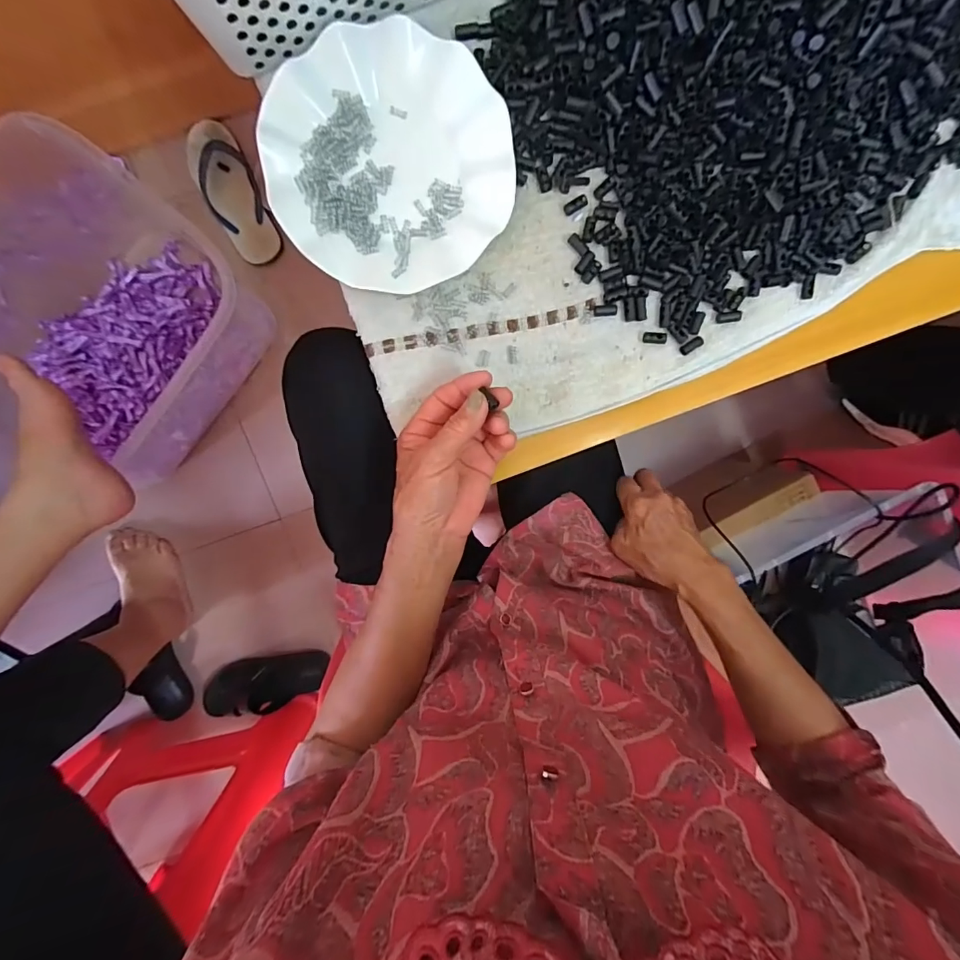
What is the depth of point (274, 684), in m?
0.881
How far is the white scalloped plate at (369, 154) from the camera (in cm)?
35.6
